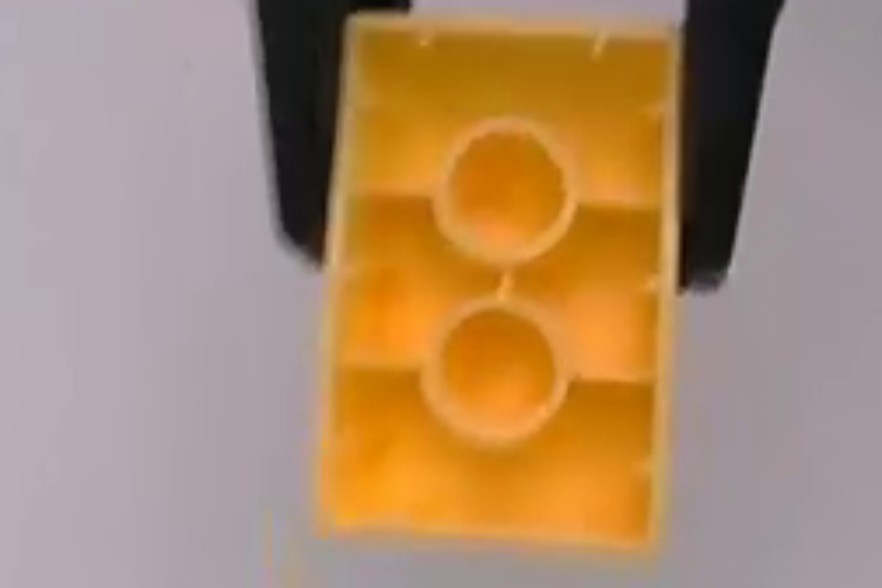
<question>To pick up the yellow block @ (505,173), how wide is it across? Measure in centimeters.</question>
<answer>That'd be about 3.2 centimeters.</answer>
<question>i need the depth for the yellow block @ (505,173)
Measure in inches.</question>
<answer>That's 5.1 inches.</answer>
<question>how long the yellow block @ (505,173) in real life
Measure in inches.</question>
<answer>About 1.8 inches.</answer>
